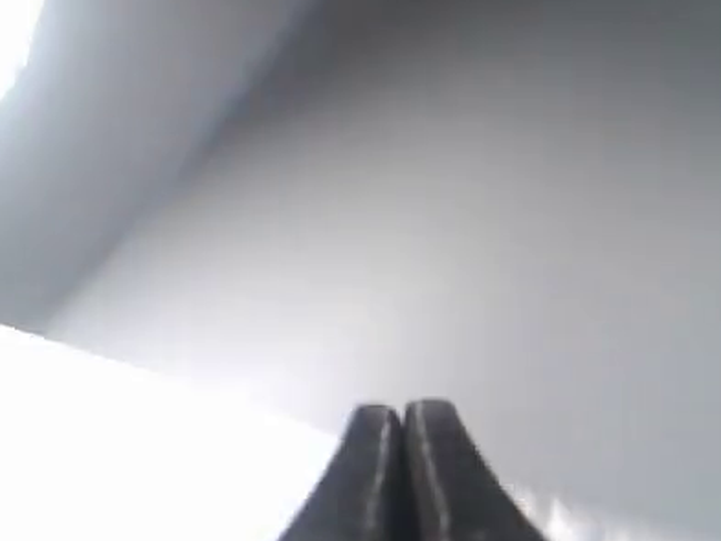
[request] quick check: the surface at <428, 463> or the surface at <703, 187> closer to cam?
[reply] The surface at <428, 463>.
[request] Does the surface at <461, 8> lie beyond 190cm of the camera?
[reply] No.
[request] What's the distance to the surface at <123, 312> from the camera position in cm?
[reply] 101.8cm.
[request] quick q: the surface at <532, 134> under 150cm from the cam?
[reply] Yes.
